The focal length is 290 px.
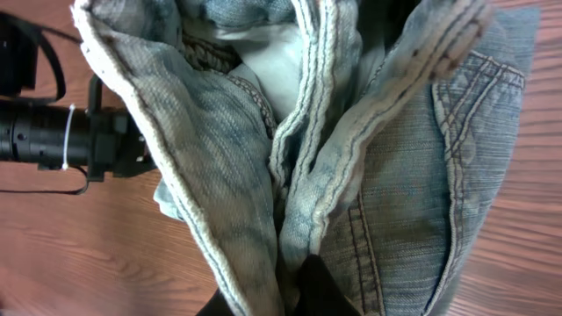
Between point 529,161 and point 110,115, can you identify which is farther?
point 110,115

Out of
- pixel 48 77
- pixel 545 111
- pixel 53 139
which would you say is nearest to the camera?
pixel 545 111

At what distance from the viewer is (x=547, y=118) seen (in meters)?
0.20

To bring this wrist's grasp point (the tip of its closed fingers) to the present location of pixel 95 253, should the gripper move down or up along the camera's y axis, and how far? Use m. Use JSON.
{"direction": "down", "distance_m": 0.131}

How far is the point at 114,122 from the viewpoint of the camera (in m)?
0.26

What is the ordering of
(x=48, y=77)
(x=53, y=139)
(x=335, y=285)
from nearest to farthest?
(x=335, y=285)
(x=53, y=139)
(x=48, y=77)

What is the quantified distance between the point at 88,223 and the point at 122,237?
0.298 feet

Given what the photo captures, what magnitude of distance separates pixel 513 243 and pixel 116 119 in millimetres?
344

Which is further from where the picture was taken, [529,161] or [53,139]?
[53,139]

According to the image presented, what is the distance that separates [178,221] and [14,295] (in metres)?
0.61

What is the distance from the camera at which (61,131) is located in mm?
246

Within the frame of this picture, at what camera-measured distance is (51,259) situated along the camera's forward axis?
563mm

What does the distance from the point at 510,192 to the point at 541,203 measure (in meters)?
0.02

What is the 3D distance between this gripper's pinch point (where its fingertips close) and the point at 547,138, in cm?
22.3

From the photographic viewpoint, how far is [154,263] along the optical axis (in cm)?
41.7

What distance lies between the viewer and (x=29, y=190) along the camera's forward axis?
564 millimetres

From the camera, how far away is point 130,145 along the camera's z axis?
0.895 feet

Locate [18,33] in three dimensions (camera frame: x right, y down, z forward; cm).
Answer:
(-21.8, -10.4, 23.8)

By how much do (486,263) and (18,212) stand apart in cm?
81.4

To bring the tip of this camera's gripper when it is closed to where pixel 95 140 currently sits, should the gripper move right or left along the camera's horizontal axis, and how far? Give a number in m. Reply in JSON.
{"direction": "left", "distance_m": 0.163}

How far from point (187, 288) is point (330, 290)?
0.39 meters

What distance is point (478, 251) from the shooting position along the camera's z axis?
228mm

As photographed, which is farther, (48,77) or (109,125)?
(48,77)

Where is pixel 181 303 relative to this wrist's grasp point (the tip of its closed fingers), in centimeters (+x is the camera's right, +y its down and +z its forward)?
(-13.7, 17.3, 30.6)

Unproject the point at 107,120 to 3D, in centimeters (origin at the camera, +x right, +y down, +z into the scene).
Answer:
(-15.3, -3.2, 25.3)

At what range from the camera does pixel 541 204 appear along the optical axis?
0.21m

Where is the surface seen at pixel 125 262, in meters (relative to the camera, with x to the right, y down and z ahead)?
(-0.244, 0.169, 0.450)
